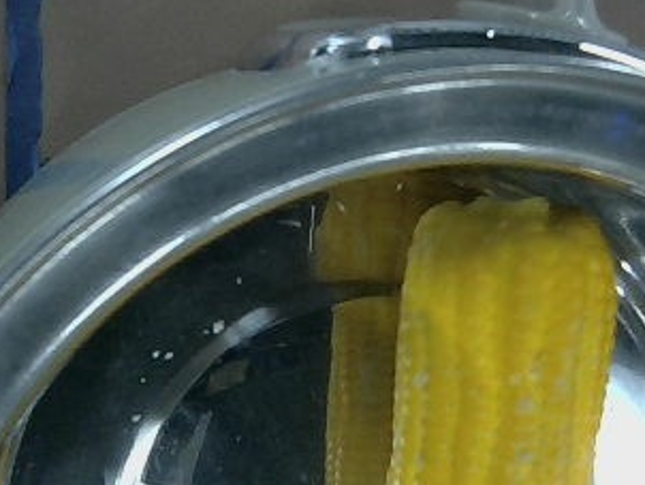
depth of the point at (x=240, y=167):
16.3 cm
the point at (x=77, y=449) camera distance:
24.3 cm
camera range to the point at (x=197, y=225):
16.4 cm
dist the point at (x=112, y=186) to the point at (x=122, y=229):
0.7 cm
